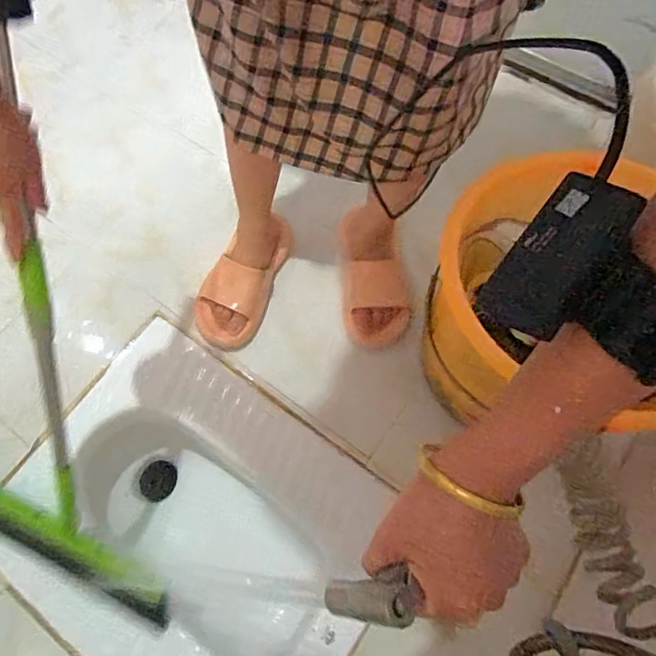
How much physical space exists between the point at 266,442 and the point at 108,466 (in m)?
0.296

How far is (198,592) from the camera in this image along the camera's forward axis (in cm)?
79.0

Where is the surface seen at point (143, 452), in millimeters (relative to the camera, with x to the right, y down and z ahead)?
(-335, 224, 895)

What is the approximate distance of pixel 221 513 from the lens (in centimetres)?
85.2

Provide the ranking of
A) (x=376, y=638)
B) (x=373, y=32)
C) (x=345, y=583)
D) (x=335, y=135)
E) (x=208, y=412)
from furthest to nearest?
(x=208, y=412) > (x=376, y=638) > (x=335, y=135) > (x=373, y=32) > (x=345, y=583)

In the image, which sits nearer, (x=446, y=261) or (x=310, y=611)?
(x=446, y=261)

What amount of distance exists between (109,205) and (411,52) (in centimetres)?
60.4

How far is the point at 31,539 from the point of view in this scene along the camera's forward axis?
2.294 feet

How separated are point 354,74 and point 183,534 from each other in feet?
2.441

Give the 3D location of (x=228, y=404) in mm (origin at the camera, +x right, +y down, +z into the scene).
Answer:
(-160, 120, 795)

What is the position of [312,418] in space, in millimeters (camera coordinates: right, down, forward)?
(-28, 141, 806)

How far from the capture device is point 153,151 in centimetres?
93.2

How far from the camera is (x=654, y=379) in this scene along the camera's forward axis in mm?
232

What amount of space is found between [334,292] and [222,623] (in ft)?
1.779

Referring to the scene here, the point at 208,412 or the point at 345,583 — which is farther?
the point at 208,412

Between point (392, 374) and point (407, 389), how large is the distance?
33mm

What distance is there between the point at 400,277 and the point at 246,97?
0.374 metres

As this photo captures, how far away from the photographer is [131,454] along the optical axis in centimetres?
88.2

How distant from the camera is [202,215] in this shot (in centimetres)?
89.4

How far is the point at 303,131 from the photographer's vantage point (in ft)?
2.064

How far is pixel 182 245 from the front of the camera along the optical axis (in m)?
0.876

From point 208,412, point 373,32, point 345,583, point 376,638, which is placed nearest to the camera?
point 345,583

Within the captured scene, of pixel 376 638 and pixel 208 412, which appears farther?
pixel 208 412
